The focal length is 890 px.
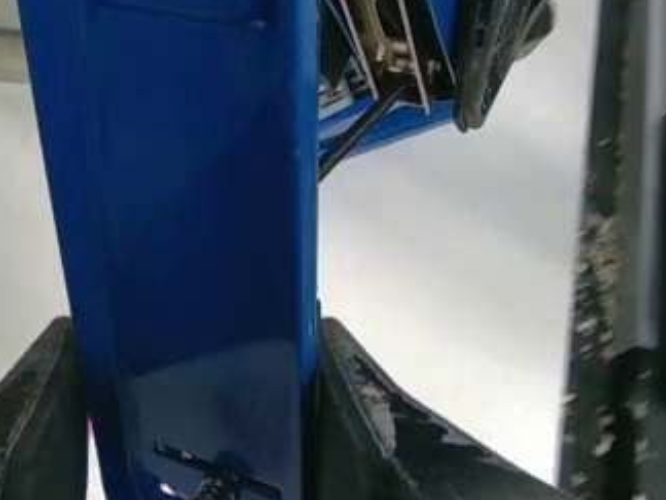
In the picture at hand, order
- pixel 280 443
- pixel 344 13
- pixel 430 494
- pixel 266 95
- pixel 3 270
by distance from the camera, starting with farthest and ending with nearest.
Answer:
pixel 3 270 → pixel 344 13 → pixel 280 443 → pixel 266 95 → pixel 430 494

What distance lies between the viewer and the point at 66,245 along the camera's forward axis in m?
0.118

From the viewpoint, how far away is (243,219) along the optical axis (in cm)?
11.1

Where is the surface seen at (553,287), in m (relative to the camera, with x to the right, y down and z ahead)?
(0.102, 0.017, 0.438)

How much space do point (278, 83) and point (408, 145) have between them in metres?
0.333

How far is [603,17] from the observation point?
584mm

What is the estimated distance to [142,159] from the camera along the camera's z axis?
0.109 meters

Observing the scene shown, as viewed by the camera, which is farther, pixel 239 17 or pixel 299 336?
pixel 299 336

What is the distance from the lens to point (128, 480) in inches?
5.47

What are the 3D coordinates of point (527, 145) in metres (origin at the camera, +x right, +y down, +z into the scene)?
(0.099, -0.055, 0.478)

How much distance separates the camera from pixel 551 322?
42.6 centimetres

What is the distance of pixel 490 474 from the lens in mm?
85

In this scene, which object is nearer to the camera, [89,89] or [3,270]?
[89,89]

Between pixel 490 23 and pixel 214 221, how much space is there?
9.3 centimetres

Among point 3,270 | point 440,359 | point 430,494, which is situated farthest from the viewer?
point 440,359

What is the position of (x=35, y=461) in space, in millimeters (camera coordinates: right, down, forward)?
(-29, 21, 83)

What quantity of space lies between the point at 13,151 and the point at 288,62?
0.246 meters

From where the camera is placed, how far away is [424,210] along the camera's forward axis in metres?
0.414

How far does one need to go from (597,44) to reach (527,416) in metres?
0.274

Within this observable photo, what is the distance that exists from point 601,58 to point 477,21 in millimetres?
409

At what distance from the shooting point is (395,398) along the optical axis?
0.107 m

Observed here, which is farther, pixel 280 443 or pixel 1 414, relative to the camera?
pixel 280 443

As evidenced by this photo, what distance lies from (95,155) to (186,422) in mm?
44
